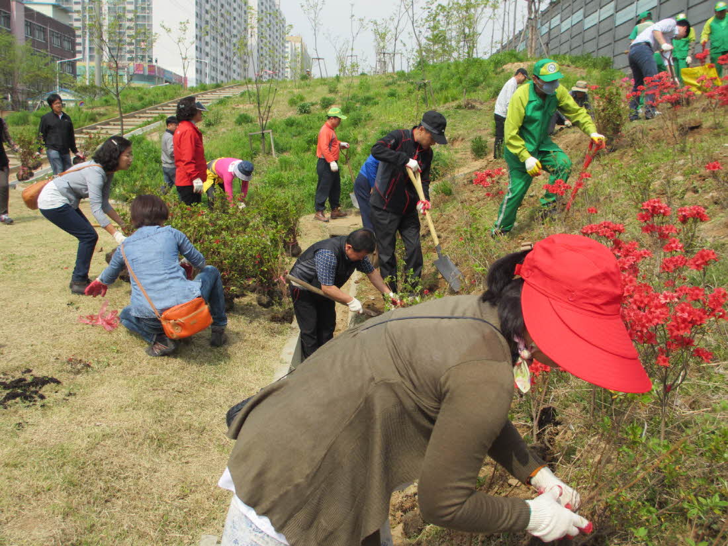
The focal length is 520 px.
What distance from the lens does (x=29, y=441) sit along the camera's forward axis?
2.88m

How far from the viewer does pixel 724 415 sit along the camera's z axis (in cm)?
215

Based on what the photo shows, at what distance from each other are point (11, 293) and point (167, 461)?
3033mm

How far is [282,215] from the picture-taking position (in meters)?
6.23

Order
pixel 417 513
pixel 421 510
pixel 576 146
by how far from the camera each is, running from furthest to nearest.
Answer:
pixel 576 146 > pixel 417 513 > pixel 421 510

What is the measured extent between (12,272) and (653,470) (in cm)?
603

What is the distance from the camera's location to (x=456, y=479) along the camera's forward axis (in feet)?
3.91

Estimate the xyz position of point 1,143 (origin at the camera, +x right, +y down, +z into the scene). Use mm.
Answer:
(-5072, -1806, 7215)

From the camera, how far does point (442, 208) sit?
736 cm

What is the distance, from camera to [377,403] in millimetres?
1291

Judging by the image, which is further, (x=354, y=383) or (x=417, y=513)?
(x=417, y=513)

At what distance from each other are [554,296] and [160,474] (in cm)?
253

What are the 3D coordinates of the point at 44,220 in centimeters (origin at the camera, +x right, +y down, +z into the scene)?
(-495, -81, 798)

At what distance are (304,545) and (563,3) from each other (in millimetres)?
23625

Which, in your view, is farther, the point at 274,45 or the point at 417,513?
the point at 274,45

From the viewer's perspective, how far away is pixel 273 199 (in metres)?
6.21

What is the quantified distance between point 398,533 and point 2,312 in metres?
3.90

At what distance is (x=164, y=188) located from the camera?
7.67 m

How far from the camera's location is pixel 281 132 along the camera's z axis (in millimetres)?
14547

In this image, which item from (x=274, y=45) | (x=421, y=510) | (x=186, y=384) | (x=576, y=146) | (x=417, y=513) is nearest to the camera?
(x=421, y=510)

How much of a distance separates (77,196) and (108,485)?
10.3 ft

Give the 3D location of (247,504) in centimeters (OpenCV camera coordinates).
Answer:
(-30, 59, 132)
